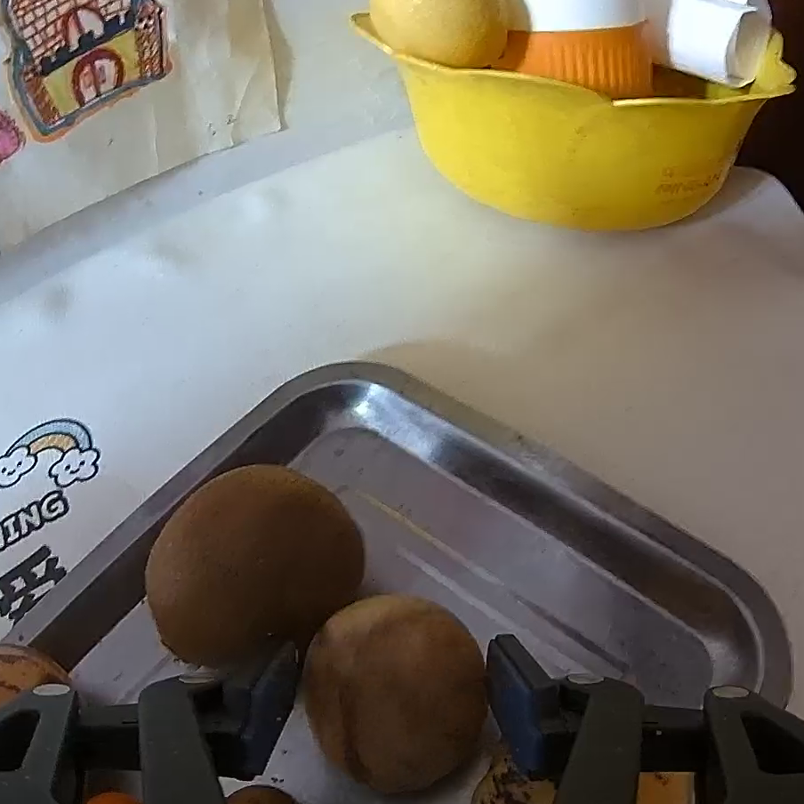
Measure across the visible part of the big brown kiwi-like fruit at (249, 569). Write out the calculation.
Physical size ≈ 6.8 cm
Edge pixels: (168, 651), (328, 491)
Size in the image = √((328 − 168)² + (651 − 491)²) = 226 px
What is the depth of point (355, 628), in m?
0.133
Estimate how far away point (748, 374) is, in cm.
25.3
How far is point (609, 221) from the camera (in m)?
0.287
